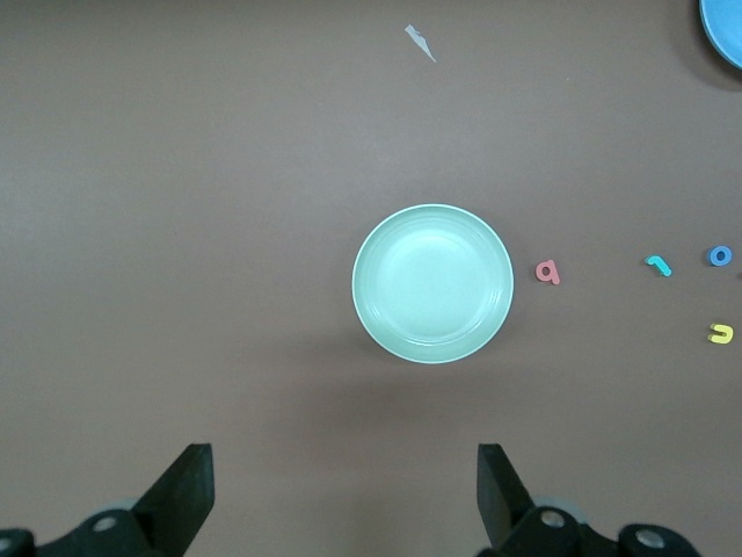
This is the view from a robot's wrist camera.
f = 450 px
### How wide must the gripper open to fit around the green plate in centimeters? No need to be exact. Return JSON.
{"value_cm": 19}

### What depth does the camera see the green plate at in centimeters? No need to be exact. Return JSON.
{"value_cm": 57}

